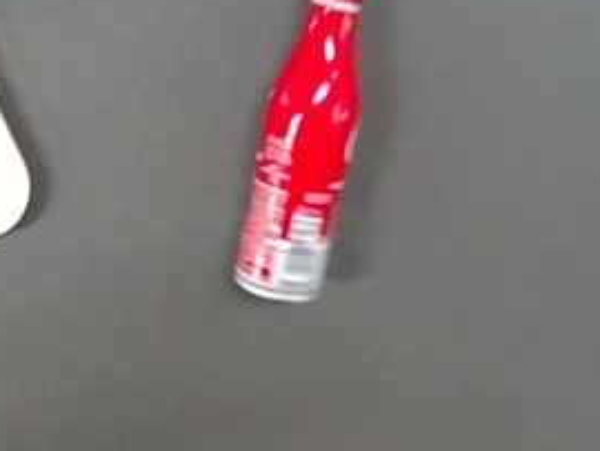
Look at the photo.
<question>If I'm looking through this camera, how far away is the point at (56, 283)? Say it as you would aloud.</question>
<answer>Fifty-four centimetres</answer>
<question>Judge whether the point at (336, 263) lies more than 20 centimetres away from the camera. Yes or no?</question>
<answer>Yes</answer>
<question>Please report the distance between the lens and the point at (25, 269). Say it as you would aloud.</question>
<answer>Fifty-four centimetres</answer>
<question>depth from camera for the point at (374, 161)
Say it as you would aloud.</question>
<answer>Fifty-one centimetres</answer>
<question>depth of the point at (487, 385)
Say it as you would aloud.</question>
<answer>Fifty-five centimetres</answer>
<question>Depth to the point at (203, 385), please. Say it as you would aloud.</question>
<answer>Fifty-five centimetres</answer>
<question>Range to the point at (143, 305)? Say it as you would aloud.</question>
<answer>Fifty-four centimetres</answer>
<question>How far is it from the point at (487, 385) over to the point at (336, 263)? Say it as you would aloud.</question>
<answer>Thirteen centimetres</answer>
